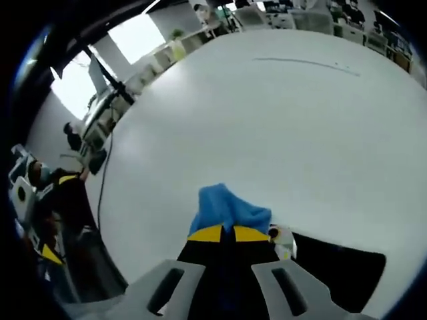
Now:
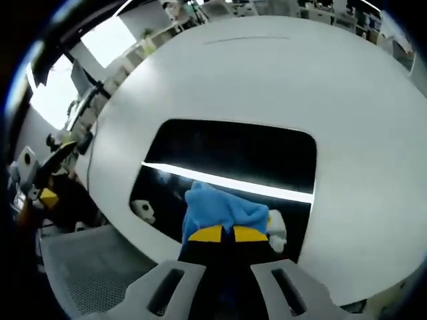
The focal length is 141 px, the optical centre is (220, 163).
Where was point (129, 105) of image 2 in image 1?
[153, 130]
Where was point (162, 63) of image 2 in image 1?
[199, 75]
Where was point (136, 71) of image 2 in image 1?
[162, 77]
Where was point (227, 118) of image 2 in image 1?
[316, 228]
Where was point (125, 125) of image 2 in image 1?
[148, 168]
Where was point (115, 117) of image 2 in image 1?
[133, 142]
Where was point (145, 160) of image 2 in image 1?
hidden
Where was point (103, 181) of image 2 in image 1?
[120, 237]
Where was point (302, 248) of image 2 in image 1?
out of view
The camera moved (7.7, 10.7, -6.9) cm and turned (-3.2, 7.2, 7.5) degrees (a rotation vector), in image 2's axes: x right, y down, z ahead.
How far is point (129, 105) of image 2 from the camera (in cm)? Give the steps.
Match in image 1: (153, 130)
Lens distortion: too large to triangulate
Estimated depth ~ 32.9 cm
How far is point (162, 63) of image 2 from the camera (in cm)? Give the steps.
Match in image 1: (199, 75)
Lens distortion: too large to triangulate
Estimated depth ~ 39.8 cm
